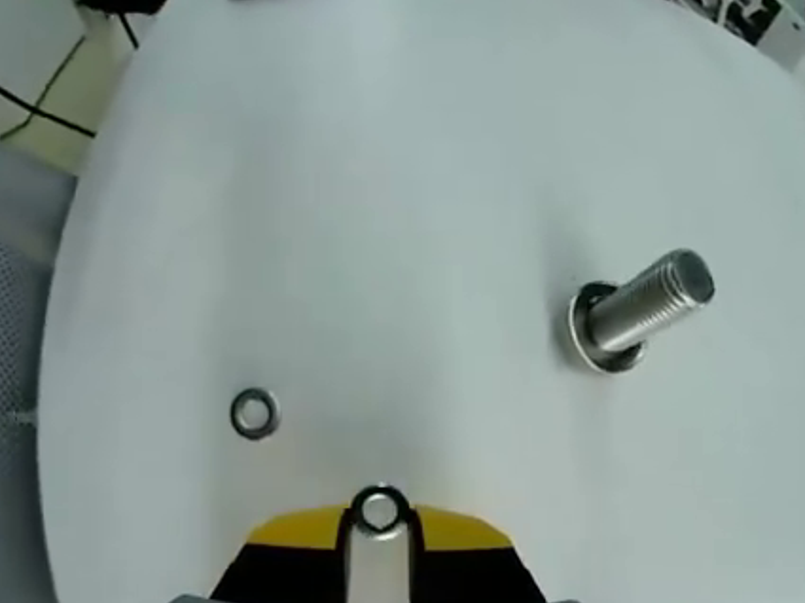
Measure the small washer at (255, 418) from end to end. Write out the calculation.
Actual size ~ 1.8 cm
Opposite edges: (244, 389), (263, 437)
Size in pixels = sqrt((263 - 244)**2 + (437 - 389)**2) = 52 px
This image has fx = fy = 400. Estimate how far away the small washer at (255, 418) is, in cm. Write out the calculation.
Depth = focal length * actual size / size in pixels = 400 * 1.8 / 52 = 13.8 cm
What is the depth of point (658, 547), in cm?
11.8
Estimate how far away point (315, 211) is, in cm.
16.1
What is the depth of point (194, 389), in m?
0.143
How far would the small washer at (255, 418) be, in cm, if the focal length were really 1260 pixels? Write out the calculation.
Depth = focal length * actual size / size in pixels = 1260 * 1.8 / 52 = 43.6 cm
